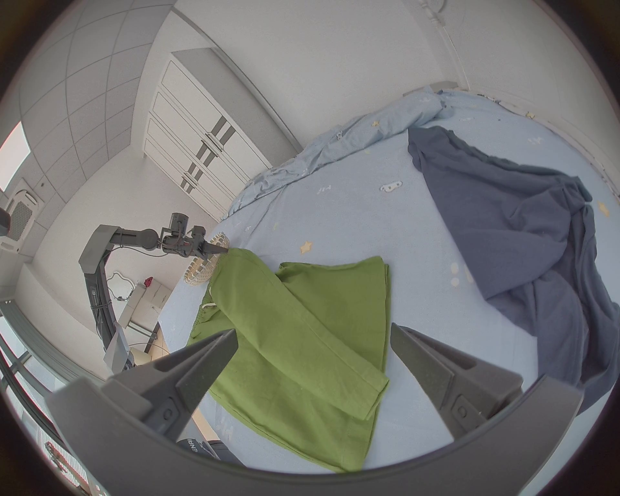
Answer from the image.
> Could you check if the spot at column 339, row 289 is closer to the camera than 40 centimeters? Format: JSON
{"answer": true}
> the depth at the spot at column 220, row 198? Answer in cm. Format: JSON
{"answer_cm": 194}
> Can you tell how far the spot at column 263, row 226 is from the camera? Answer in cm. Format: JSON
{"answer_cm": 62}
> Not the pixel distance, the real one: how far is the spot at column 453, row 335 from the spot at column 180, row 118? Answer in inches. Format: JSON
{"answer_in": 86}
